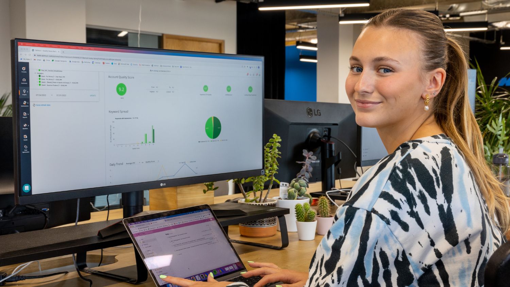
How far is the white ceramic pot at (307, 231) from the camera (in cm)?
161.2
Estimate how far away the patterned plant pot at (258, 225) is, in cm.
164.0
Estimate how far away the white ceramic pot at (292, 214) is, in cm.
169.4
